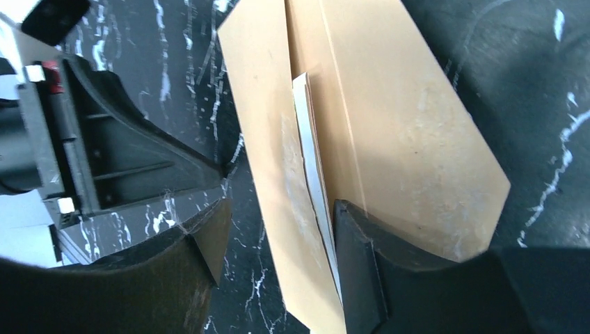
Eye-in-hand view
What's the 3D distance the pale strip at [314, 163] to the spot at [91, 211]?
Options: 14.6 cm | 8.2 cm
14.6 cm
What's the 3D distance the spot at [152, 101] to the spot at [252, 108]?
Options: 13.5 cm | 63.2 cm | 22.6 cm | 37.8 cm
13.5 cm
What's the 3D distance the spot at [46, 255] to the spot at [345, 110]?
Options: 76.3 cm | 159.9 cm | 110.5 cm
76.3 cm
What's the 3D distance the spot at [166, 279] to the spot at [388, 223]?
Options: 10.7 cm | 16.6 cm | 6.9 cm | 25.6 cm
10.7 cm
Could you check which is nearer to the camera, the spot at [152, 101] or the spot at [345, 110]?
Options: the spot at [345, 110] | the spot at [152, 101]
the spot at [345, 110]
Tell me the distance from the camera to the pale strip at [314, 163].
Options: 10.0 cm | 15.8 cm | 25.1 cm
15.8 cm
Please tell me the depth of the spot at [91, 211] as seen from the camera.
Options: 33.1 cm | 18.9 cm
18.9 cm
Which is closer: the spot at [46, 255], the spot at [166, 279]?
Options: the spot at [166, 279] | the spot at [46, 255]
the spot at [166, 279]
